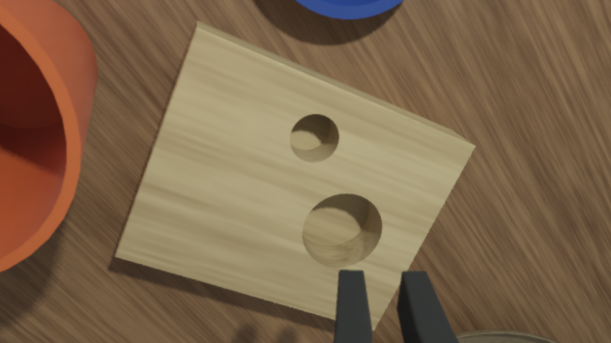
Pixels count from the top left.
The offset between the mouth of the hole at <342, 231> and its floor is 0.020 m.
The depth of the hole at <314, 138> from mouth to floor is 0.016 m.
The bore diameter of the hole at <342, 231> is 0.033 m.
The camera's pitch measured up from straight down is 22°.
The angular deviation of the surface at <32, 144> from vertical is 7°.
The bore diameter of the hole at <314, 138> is 0.019 m.
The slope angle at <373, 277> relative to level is 0°.
